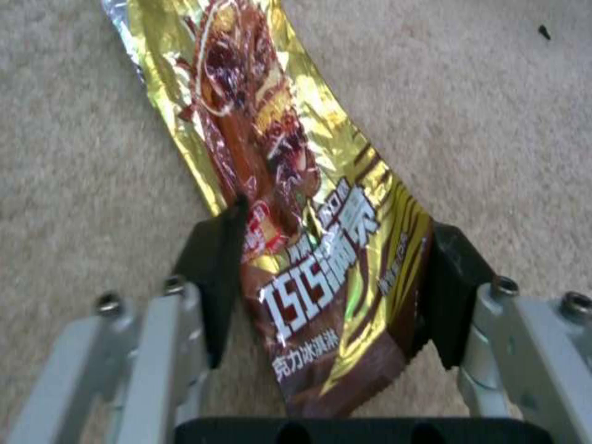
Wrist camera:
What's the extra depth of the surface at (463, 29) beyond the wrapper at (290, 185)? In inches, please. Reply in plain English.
Estimated 3.1 inches.
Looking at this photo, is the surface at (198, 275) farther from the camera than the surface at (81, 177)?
No.
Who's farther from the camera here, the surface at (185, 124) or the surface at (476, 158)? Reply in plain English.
Looks like the surface at (476, 158).
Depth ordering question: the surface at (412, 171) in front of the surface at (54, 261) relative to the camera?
No.
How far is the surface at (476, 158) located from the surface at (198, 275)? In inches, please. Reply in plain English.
I get 6.5 inches.
